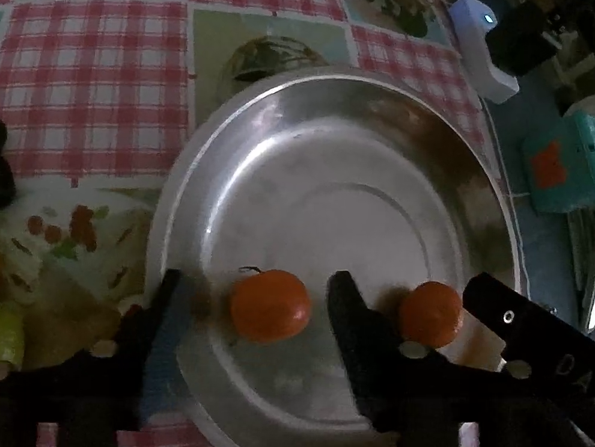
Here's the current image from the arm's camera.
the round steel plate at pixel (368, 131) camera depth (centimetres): 22.8
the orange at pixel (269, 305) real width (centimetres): 3.7
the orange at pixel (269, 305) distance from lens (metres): 0.152
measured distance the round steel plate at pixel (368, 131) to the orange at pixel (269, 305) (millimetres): 132
